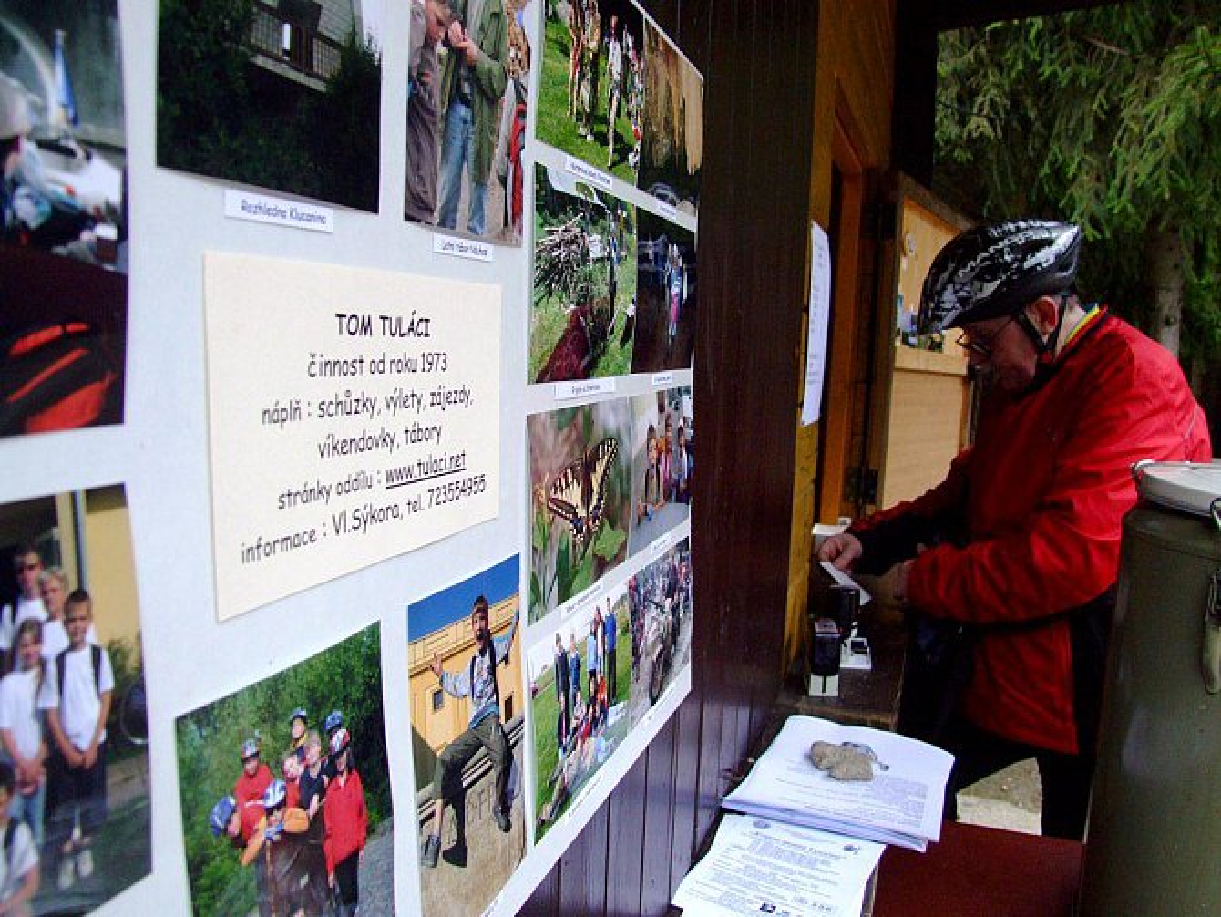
Prompt: How much further away from here is the stack of paper at x=850, y=801 than the white paper sign at x=343, y=420?
Options: 373 mm | 748 mm
Response: 748 mm

Prompt: How far away from the viewer does the cycling helmet at x=997, y=272 sit?
Options: 3334 mm | 6644 mm | 1673 mm
Response: 1673 mm

Prompt: Distance, the cycling helmet at x=997, y=272 to the white paper sign at x=343, y=420?
Options: 1344 mm | 2163 mm
Response: 1344 mm

Prompt: the depth at the surface at x=316, y=638?
Options: 55 mm | 252 mm | 539 mm | 118 mm
Response: 539 mm

Prompt: Please give distance of the surface at x=259, y=305 from the stack of paper at x=850, y=801.
Options: 701 mm | 498 mm | 986 mm | 354 mm
Response: 986 mm

Prompt: Tell me the distance from the camera to the surface at x=981, y=721.
Options: 984 mm | 1783 mm | 543 mm
Response: 1783 mm

